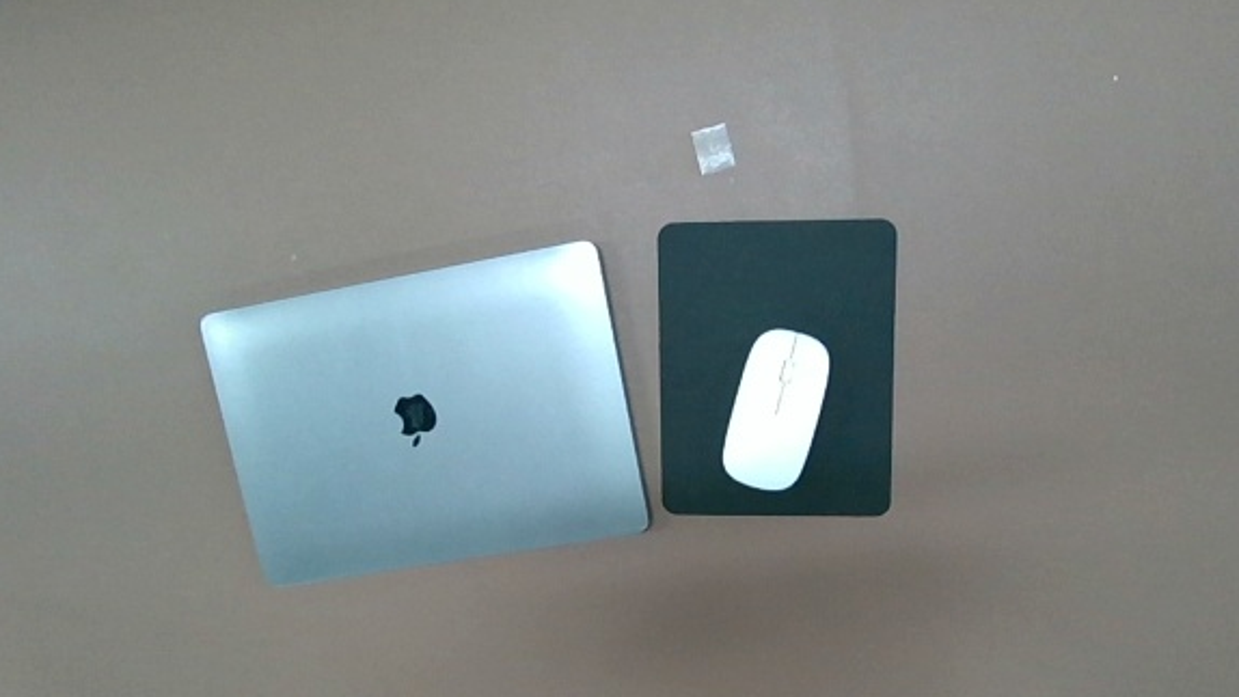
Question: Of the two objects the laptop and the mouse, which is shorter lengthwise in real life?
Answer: the mouse

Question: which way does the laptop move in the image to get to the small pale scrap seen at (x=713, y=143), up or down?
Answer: up

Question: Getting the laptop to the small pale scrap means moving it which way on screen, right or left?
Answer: right

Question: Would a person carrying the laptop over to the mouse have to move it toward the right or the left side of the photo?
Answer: right

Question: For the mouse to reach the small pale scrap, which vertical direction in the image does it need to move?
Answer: up

